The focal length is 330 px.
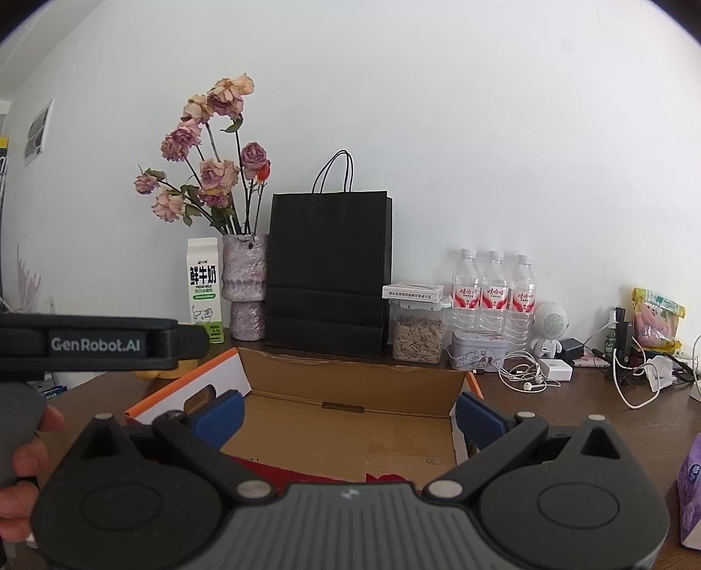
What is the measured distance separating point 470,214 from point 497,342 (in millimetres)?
276

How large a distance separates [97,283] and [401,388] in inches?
46.78

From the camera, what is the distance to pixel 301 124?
67.7cm

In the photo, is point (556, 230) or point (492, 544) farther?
point (556, 230)

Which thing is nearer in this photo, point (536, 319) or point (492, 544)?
point (492, 544)

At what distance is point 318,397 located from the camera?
0.437 metres

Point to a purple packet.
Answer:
(690, 482)

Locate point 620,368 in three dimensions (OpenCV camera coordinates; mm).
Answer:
(577, 110, 516)

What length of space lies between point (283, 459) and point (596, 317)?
2.370 ft

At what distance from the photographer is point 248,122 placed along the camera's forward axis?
0.704 m

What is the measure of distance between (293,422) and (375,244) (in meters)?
0.353

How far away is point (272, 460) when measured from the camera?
0.313m

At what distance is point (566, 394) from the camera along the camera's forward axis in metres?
0.461

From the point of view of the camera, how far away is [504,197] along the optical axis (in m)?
0.611

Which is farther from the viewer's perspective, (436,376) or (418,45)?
(418,45)

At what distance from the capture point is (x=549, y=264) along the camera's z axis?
0.615 m

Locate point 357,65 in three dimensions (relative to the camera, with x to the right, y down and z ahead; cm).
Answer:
(1.5, -60.3, 61.2)

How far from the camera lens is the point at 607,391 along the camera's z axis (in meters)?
0.453
